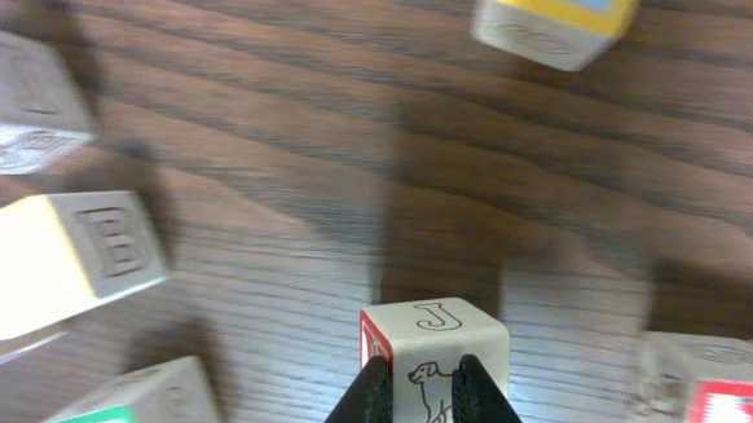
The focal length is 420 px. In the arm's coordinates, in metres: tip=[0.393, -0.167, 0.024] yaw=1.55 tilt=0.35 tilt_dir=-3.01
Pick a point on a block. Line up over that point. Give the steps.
Block: at (79, 243)
Going straight down, the gripper lands at: (412, 381)
Offset right in the picture ~ -0.086 m
Offset up in the picture ~ 0.029 m
Picture right, in the arm's axes = (cos(yaw), sin(yaw)) = (cos(1.55), sin(1.55)) = (0.021, 1.000)
Picture up, in the arm's axes = (-sin(yaw), cos(yaw)) = (-1.000, 0.021)
Move = offset right * picture right + offset up * picture up = -0.086 * (0.021, 1.000) + 0.029 * (-1.000, 0.021) = (-0.031, -0.085) m
Target = tip + move = (0.393, -0.167) + (-0.031, -0.085) = (0.362, -0.252) m
Length of the move = sqrt((-0.031)**2 + (-0.085)**2) = 0.090 m
Lined up before the move (within 0.02 m)? 0.090 >= 0.02, so no
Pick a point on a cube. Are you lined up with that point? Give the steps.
Cube: at (47, 127)
Going straight down, the gripper lands at: (412, 381)
Offset right in the picture ~ -0.100 m
Offset up in the picture ~ 0.059 m
Picture right, in the arm's axes = (cos(yaw), sin(yaw)) = (cos(1.55), sin(1.55)) = (0.021, 1.000)
Picture up, in the arm's axes = (-sin(yaw), cos(yaw)) = (-1.000, 0.021)
Move = offset right * picture right + offset up * picture up = -0.100 * (0.021, 1.000) + 0.059 * (-1.000, 0.021) = (-0.061, -0.099) m
Target = tip + move = (0.393, -0.167) + (-0.061, -0.099) = (0.332, -0.266) m
Length of the move = sqrt((-0.061)**2 + (-0.099)**2) = 0.116 m
Lined up (within 0.02 m)? 0.116 >= 0.02, so no
